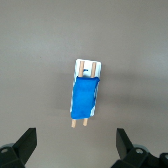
the towel at x=84, y=98 ahead of fingertips along the approach axis: 12.3 inches.
